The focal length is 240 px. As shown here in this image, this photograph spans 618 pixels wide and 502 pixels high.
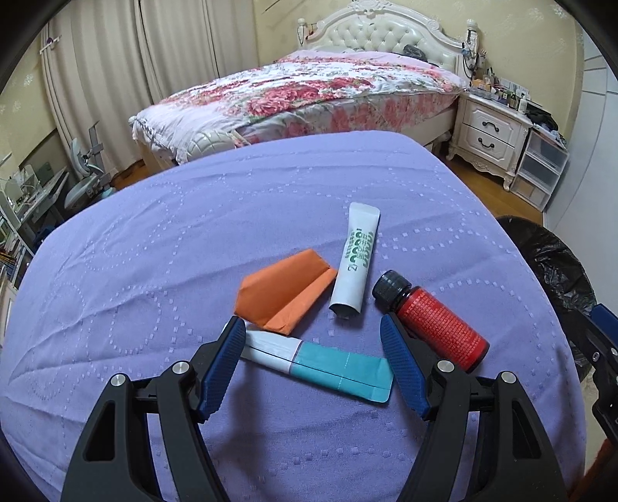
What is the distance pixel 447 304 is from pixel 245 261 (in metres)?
0.14

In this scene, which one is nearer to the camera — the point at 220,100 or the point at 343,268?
the point at 343,268

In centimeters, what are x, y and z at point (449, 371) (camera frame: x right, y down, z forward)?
(4.7, 3.8, 6.5)

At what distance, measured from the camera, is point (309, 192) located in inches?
8.04

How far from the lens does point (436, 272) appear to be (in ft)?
0.46

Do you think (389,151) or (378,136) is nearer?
(389,151)

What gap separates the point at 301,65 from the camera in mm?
1236

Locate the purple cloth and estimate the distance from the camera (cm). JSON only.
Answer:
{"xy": [192, 231], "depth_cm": 18.7}

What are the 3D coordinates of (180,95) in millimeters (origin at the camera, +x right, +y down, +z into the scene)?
(-756, -937, 954)

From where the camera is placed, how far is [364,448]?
8.3 centimetres

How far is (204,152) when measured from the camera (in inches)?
12.96

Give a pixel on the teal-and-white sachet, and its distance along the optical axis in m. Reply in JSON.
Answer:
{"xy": [320, 361], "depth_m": 0.106}

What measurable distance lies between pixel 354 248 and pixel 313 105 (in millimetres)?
511

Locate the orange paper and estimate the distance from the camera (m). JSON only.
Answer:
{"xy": [286, 295], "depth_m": 0.130}

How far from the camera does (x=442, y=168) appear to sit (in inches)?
8.65

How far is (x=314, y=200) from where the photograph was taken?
0.20 metres

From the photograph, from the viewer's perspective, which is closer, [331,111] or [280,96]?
[280,96]

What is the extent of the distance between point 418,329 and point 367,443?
0.204 feet

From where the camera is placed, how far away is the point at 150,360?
11.6cm

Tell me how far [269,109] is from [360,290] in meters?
0.49
